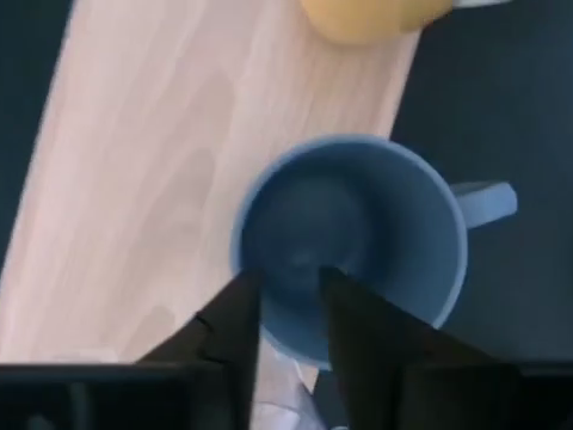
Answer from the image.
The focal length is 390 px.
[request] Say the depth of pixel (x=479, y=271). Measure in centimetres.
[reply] I'd estimate 27 cm.
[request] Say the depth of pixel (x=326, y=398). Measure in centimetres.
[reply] I'd estimate 25 cm.
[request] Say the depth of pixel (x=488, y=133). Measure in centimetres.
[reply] I'd estimate 28 cm.
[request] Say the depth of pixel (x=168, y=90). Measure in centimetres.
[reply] I'd estimate 22 cm.
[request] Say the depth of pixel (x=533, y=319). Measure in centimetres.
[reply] I'd estimate 28 cm.
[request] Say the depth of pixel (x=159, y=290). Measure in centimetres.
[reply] I'd estimate 23 cm.
